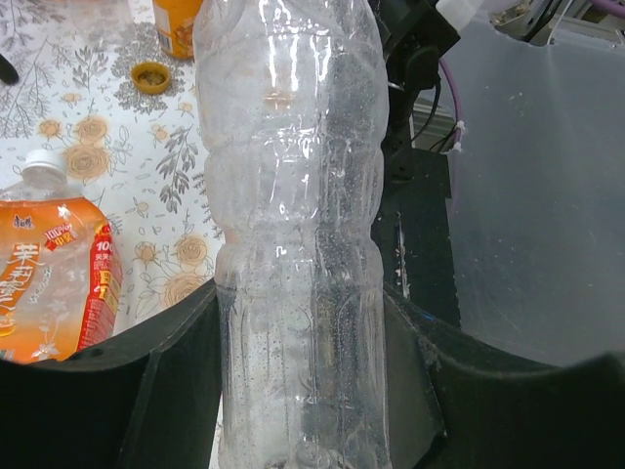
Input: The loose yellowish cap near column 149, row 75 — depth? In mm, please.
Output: The loose yellowish cap near column 149, row 75 is at a depth of 432 millimeters.
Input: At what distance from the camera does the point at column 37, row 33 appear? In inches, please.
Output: The z-distance from the camera to the point at column 37, row 33 is 17.1 inches.
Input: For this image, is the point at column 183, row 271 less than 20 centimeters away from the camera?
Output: No
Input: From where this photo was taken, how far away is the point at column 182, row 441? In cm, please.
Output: Relative to the camera, the point at column 182, row 441 sits at a depth of 8.7 centimeters.
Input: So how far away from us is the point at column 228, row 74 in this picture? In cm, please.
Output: The point at column 228, row 74 appears at a camera distance of 10.8 centimeters.
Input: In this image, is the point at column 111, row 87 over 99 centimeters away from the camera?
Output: No
